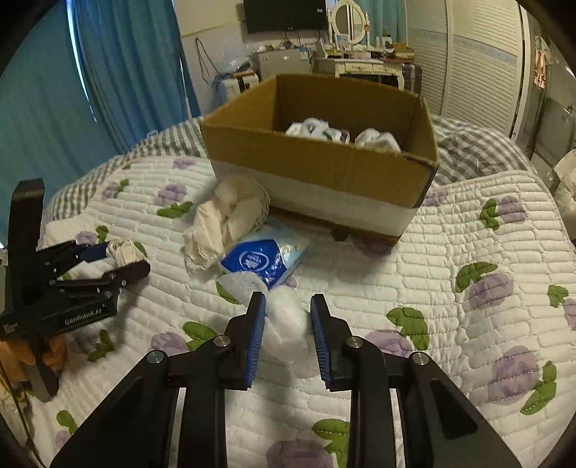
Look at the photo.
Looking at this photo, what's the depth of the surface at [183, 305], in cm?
around 18.4 centimetres
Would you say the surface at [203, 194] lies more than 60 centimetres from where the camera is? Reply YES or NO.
NO
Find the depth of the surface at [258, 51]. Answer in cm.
around 116.3 centimetres
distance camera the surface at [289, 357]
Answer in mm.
around 109 millimetres
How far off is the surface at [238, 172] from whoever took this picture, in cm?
around 20.7 centimetres
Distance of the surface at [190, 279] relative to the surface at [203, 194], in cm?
around 12.3 centimetres
